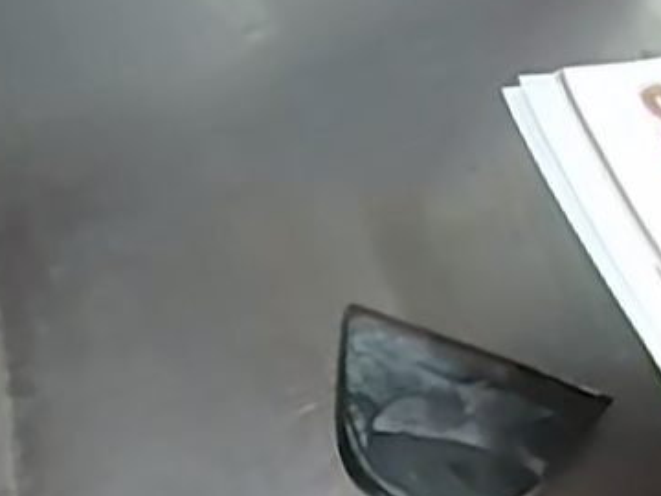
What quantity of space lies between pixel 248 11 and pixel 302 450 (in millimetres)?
187

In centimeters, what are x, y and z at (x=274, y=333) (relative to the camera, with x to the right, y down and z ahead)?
(-1.8, 2.7, 39.5)

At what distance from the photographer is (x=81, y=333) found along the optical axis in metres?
0.389

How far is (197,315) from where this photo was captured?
1.303ft

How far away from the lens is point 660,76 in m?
0.370

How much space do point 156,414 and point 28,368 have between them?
0.043 metres

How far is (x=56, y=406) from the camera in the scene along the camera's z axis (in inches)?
14.75

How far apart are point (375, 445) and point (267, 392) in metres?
0.038

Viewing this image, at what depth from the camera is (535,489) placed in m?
0.372

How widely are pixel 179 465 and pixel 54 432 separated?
0.039 meters

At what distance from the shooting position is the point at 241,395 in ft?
1.256

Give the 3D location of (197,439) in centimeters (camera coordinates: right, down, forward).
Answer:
(-4.0, 5.8, 37.5)

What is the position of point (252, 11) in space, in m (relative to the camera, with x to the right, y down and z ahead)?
(-0.030, -0.091, 0.482)

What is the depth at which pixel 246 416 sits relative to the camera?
0.379 m

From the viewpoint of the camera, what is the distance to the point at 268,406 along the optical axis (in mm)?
381

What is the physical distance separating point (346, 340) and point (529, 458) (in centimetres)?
6.7

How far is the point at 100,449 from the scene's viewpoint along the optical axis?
1.211 feet
